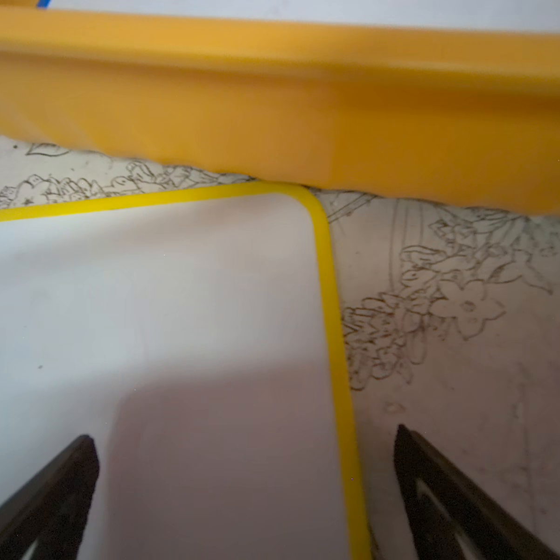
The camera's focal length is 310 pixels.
### Would lifting the yellow-rimmed whiteboard located at [143, 325] straight up in the picture leave it on the right side of the image?
No

### Going by the picture, should the yellow-rimmed whiteboard located at [143, 325] be shifted right or left to make it less off-centre?
Right

